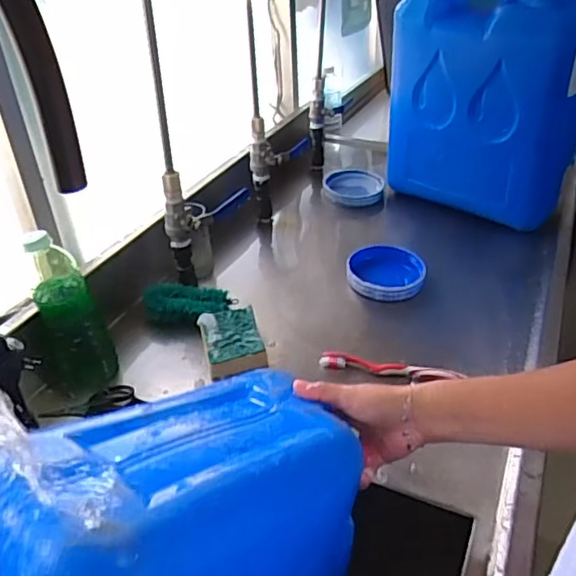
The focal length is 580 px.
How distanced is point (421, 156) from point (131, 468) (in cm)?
79.5

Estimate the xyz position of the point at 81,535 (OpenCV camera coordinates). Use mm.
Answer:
(-116, 138, 346)

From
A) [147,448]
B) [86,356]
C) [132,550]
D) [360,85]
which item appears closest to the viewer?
[132,550]

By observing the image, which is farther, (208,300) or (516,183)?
(516,183)

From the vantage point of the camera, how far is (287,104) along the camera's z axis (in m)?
1.316

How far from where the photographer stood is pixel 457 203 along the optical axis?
3.517 ft

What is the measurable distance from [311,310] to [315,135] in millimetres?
500

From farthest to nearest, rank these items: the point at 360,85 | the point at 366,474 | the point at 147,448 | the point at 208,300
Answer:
the point at 360,85
the point at 208,300
the point at 366,474
the point at 147,448

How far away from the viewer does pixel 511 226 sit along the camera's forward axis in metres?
1.053

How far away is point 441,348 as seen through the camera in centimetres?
81.2

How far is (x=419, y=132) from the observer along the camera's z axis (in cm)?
101.9

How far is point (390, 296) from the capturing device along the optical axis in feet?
2.914

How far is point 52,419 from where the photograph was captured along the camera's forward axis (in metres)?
0.732

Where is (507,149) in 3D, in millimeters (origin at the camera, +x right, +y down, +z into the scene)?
(377, -237, 960)

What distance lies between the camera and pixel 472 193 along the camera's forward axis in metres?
1.031

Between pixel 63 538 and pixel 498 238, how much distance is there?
897 millimetres

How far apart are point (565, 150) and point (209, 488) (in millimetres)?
853

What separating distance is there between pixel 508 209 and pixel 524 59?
0.919 ft

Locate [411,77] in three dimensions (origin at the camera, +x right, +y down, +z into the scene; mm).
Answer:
(221, -375, 1001)

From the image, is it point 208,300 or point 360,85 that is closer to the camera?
point 208,300

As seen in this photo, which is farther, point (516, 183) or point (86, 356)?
point (516, 183)

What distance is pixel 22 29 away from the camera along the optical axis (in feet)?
1.077

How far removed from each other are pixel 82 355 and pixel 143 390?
0.295 feet
